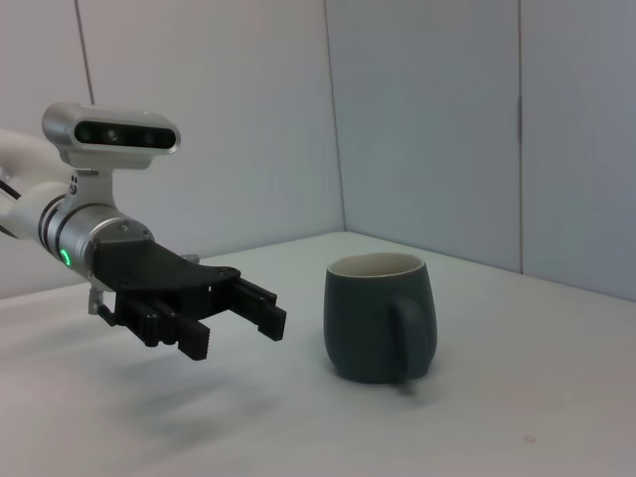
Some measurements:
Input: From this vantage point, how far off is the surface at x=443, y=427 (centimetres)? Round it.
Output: 41 cm
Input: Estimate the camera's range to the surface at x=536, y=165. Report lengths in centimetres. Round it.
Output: 68 cm
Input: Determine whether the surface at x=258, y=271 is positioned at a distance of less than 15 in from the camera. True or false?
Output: false
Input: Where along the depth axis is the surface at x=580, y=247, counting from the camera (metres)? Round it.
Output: 0.65 m
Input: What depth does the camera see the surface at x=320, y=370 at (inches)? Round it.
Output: 20 in
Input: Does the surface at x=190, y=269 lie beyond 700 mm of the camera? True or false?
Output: false
